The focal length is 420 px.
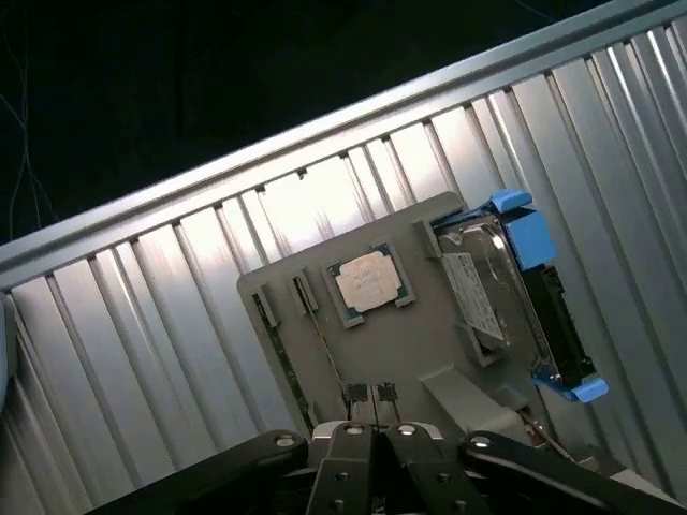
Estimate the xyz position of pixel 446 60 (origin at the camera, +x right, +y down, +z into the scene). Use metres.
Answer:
(0.291, -0.568, 1.178)

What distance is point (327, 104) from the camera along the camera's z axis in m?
1.148

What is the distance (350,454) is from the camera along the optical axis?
9.3cm

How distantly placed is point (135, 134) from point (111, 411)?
0.974 m

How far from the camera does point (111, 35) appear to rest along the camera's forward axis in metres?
1.143

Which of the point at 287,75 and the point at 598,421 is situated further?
the point at 287,75

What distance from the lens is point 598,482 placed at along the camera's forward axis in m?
0.083

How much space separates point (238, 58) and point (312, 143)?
36.41 inches

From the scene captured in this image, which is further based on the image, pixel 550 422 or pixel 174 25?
pixel 174 25

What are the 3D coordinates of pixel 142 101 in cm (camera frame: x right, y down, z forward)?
(-54.2, -43.8, 113.6)

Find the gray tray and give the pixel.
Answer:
(421, 335)

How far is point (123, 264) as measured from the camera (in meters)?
0.367

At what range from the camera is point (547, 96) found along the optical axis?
37.6 cm

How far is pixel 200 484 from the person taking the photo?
3.23 inches

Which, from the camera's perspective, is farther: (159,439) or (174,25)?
(174,25)

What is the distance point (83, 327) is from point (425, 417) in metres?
0.308

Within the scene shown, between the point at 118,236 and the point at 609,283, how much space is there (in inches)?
17.25

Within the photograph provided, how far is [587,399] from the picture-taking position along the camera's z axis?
21.0 cm
